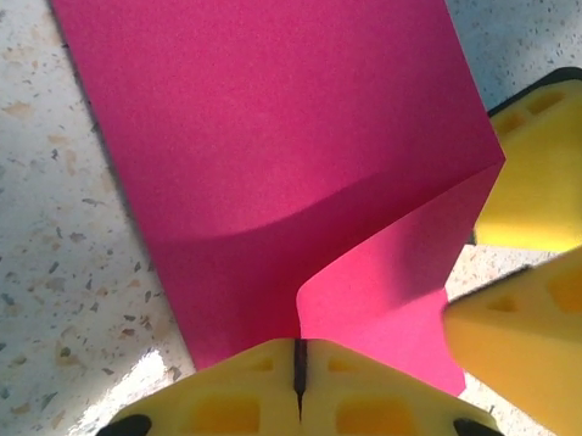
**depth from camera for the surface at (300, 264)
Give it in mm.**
The surface at (300, 264) is at a depth of 124 millimeters.

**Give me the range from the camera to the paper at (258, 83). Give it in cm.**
The paper at (258, 83) is at a depth of 11.3 centimeters.

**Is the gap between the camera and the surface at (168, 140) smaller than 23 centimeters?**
yep

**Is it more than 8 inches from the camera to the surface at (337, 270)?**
nope

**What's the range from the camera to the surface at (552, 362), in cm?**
The z-distance from the camera to the surface at (552, 362) is 8.8 centimeters.

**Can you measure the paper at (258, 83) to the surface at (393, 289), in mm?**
The paper at (258, 83) and the surface at (393, 289) sit about 65 millimeters from each other.

